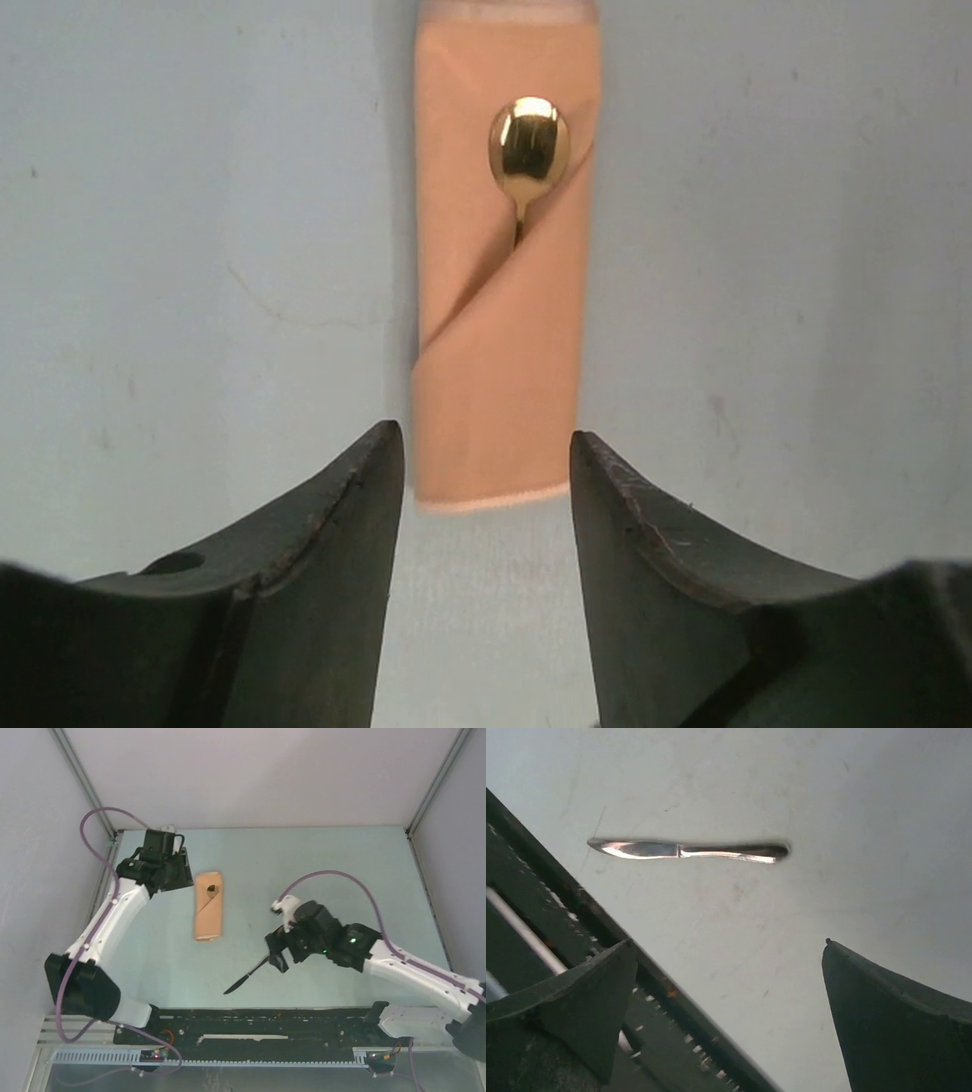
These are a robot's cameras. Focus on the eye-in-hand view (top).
Counting only the direction the gripper points, the spoon at [530, 144] is ahead of the jaw tips by 206 mm.
The side offset from the fingertips to the spoon at [530, 144] works out to 23 mm to the right.
